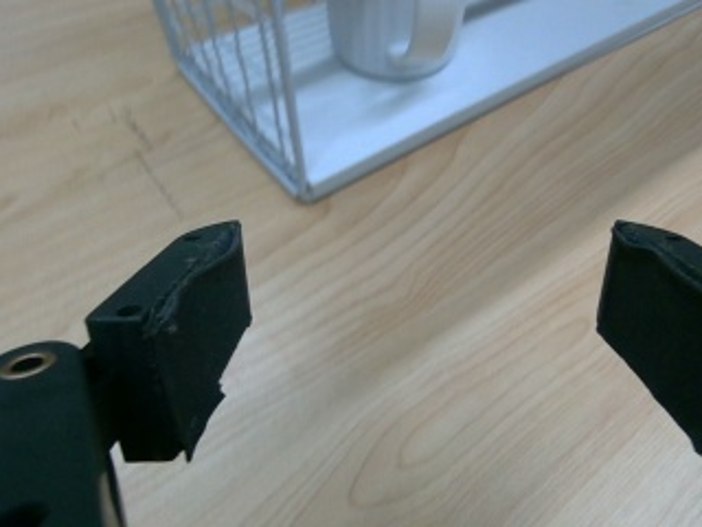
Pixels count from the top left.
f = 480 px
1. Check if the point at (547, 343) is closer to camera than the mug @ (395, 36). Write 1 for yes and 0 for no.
1
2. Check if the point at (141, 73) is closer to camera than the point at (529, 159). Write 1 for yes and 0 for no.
0
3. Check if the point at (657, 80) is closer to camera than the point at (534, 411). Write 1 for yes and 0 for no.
0
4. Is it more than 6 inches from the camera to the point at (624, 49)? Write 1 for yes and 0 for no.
1
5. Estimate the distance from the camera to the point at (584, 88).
~11.9 inches.
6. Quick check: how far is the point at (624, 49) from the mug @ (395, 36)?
~7.3 inches.
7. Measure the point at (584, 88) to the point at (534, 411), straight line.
~8.9 inches.
